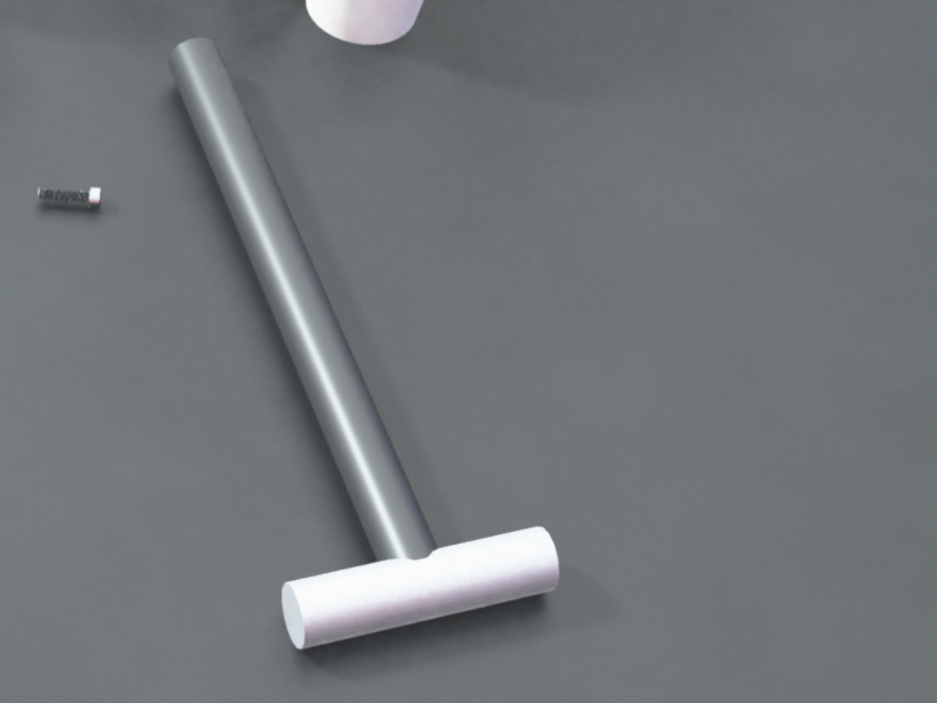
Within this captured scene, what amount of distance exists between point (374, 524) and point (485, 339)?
0.13 m

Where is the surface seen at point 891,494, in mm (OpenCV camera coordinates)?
(186, 63, 1108)

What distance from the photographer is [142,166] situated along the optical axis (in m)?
1.16

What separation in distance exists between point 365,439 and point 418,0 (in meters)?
0.28

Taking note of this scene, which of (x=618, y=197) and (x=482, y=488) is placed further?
(x=618, y=197)

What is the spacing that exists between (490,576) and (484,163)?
0.840ft

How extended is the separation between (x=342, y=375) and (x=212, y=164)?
0.14 meters

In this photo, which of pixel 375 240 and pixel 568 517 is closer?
pixel 568 517

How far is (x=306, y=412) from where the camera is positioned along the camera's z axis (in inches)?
42.69

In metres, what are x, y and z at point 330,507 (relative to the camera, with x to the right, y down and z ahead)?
(-0.058, 0.065, 1.054)

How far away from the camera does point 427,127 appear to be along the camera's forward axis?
120.7cm

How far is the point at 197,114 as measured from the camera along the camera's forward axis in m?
1.16

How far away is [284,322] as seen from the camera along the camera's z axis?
109.2 cm

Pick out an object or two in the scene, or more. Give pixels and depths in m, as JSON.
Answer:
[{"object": "hammer", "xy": [344, 409], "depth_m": 1.057}]

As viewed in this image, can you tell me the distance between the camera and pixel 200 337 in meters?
1.10

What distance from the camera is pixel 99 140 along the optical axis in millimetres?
1167

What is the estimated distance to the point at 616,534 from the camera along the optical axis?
1069 millimetres

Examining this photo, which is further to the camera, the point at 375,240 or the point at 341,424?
the point at 375,240
